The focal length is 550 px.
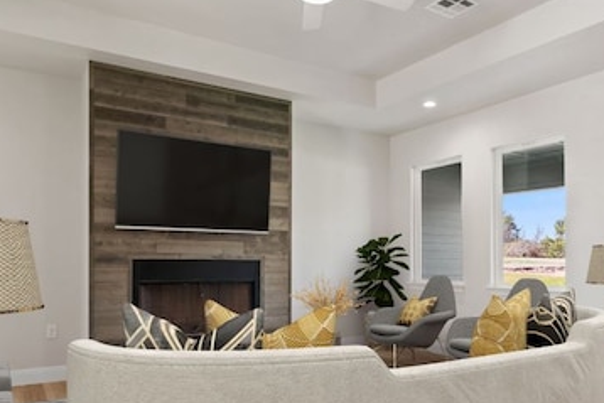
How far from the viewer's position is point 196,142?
17.2 ft

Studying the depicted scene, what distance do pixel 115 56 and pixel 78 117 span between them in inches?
40.2

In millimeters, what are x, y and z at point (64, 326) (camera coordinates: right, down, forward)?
(-2116, 1143, 5106)

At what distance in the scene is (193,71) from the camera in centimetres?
493

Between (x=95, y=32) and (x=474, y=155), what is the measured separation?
3.74 m

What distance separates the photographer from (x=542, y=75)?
4.65 metres

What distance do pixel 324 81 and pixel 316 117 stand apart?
0.81 metres

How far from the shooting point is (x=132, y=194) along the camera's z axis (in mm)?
4873

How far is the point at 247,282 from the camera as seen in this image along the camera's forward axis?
17.9 feet

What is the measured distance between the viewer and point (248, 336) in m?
1.87

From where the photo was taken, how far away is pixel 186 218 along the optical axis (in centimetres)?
519

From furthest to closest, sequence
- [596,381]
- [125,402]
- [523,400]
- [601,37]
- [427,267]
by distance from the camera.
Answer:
[427,267] > [601,37] > [596,381] > [523,400] > [125,402]

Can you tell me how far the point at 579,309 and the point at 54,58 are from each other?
4.35 metres

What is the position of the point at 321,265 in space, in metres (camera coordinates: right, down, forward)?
(0.24, 0.77, 6.47)

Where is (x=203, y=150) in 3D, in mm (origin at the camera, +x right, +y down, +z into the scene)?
(-890, -447, 5271)

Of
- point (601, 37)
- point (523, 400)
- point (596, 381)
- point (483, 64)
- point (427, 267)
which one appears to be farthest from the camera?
point (427, 267)

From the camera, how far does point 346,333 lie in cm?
655

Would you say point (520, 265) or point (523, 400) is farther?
point (520, 265)

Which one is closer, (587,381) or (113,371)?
(113,371)

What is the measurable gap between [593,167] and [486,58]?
4.32 ft

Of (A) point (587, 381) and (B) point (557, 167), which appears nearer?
(A) point (587, 381)

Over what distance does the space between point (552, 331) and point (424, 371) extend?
3.27ft

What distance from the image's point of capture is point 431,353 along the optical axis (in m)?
6.13
